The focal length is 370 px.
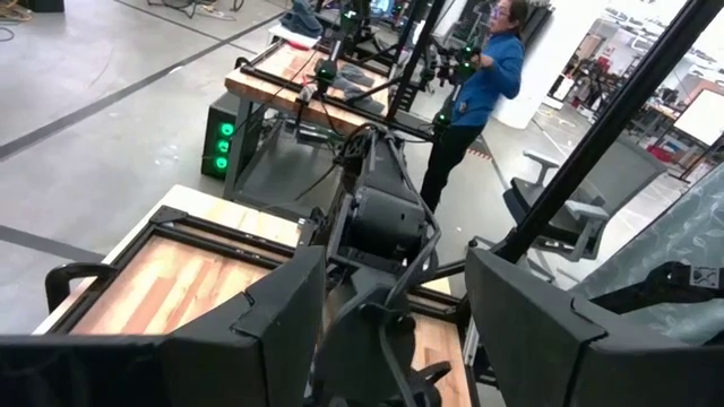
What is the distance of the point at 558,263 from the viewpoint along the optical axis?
2.960m

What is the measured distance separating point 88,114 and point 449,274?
279.8 cm

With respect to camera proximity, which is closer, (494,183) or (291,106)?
(291,106)

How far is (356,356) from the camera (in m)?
0.240

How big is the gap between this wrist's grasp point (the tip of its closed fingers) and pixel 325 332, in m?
0.151

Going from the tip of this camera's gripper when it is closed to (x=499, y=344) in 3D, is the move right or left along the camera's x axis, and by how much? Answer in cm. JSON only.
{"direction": "right", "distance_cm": 2.2}

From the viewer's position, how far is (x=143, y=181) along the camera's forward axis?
2.181 metres

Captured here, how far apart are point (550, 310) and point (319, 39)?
93.63 inches

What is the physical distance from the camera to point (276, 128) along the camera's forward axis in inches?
111.90

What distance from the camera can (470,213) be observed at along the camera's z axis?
323.5 cm

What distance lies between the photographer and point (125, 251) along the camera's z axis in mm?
706

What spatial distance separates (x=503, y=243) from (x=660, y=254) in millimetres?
2079

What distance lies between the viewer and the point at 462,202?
10.907 ft

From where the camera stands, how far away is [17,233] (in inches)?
65.03

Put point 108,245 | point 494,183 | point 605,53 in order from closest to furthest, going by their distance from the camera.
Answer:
point 108,245 → point 494,183 → point 605,53

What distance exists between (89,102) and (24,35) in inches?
44.01

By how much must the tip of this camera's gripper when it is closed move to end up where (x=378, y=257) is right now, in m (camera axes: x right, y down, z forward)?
(0.002, 0.023, 0.199)

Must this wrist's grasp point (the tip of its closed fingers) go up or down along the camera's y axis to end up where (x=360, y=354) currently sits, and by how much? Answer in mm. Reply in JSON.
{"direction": "down", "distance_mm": 78}

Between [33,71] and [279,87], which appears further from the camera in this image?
[33,71]

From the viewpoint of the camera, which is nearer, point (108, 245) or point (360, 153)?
point (360, 153)

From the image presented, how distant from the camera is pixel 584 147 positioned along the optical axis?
2.029 ft

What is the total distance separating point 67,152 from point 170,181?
23.39 inches

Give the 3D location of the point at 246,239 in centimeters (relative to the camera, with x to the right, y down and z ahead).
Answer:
(-27.3, 7.5, 84.6)

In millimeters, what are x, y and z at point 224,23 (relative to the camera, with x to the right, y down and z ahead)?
(-1870, -2455, 4861)

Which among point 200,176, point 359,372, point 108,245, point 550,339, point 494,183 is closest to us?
point 550,339

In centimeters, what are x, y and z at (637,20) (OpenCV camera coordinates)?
(346.3, -235.6, 459.3)

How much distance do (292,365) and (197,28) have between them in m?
5.278
